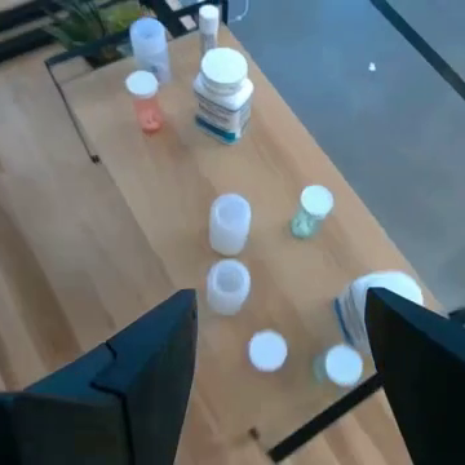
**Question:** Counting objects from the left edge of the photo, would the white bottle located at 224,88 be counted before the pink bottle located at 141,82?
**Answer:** no

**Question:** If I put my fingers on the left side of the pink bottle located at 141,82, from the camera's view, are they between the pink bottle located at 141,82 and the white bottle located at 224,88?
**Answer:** no

